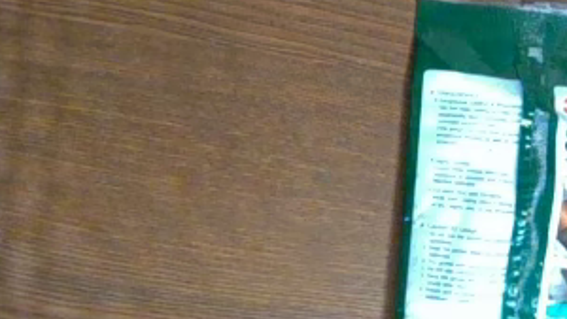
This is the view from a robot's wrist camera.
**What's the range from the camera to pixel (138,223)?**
About 317 millimeters.

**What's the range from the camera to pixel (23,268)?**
About 311 millimeters.

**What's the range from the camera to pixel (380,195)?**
About 332 millimeters.

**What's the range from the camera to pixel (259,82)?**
About 321 millimeters.

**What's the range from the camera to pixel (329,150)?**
About 327 millimeters.

